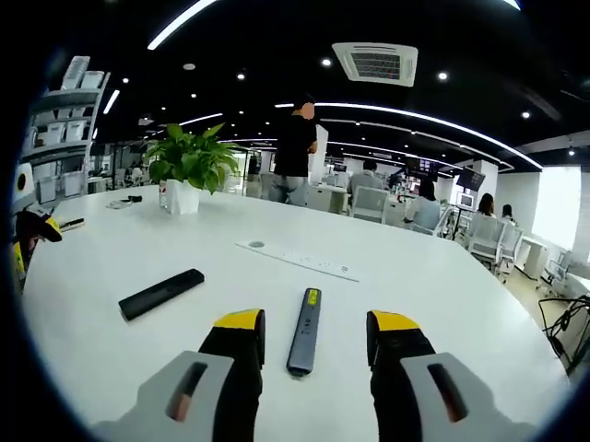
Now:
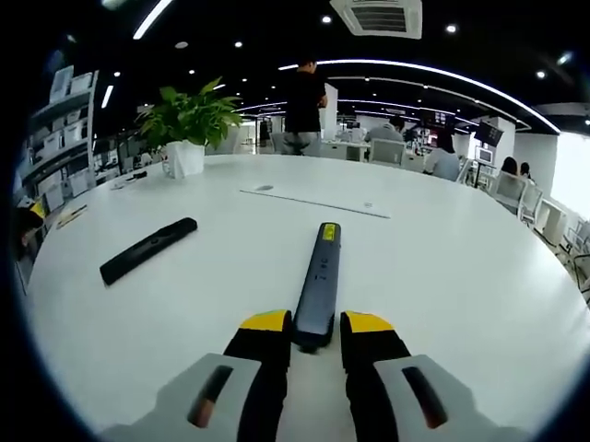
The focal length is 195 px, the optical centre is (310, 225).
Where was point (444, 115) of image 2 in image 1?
[429, 163]
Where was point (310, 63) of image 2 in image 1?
[305, 106]
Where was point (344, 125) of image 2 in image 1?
[331, 167]
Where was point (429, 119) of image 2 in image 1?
[413, 166]
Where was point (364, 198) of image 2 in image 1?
[343, 259]
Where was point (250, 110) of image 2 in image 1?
[242, 142]
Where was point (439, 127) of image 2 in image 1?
[422, 175]
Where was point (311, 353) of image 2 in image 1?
[298, 378]
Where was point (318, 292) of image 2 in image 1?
[303, 343]
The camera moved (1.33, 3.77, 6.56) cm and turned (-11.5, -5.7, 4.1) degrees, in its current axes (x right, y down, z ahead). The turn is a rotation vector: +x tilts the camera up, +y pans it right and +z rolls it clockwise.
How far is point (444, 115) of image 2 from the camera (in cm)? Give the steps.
Match in image 1: (429, 163)
Lens distortion: too large to triangulate
Depth ≈ 210.7 cm
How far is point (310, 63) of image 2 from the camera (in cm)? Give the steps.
Match in image 1: (305, 106)
Lens distortion: too large to triangulate
Depth ≈ 142.3 cm
